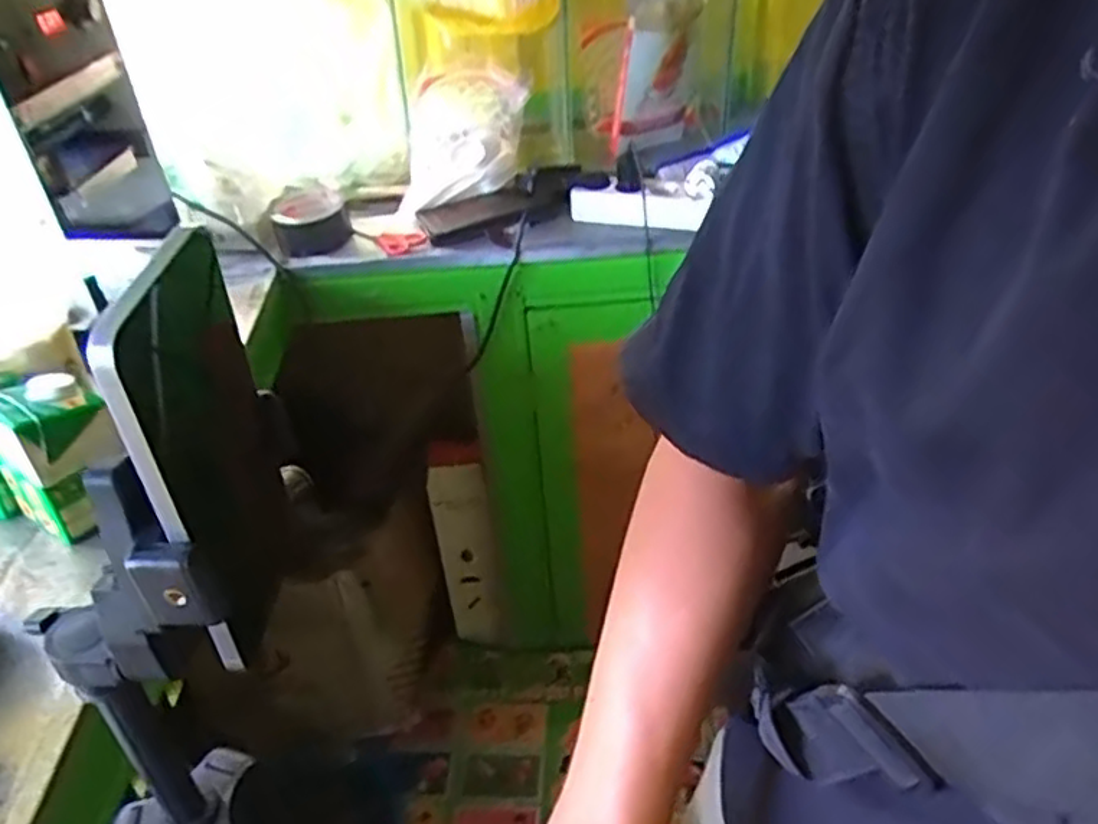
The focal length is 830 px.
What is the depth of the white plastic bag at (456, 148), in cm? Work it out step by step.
Edge pixels: (463, 64), (463, 199)
Actual span ≈ 17.2 cm
Span in the image = 199 − 64 = 135 px
Distance from the camera = focal length × actual span ÷ span in the image = 830 × 17.2 ÷ 135 = 105.7 cm
